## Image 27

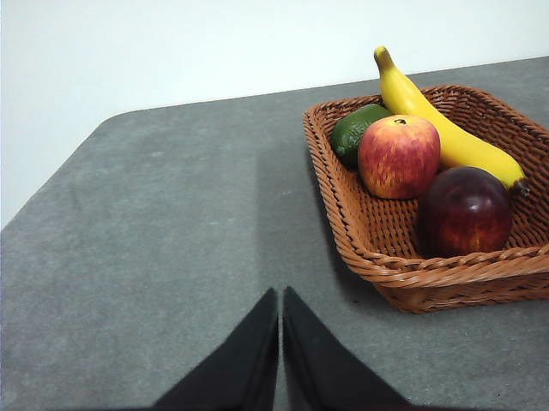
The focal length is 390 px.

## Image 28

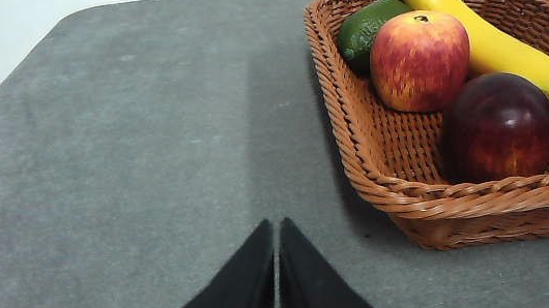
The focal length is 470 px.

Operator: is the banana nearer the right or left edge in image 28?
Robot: right
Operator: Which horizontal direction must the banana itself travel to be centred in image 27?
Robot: left
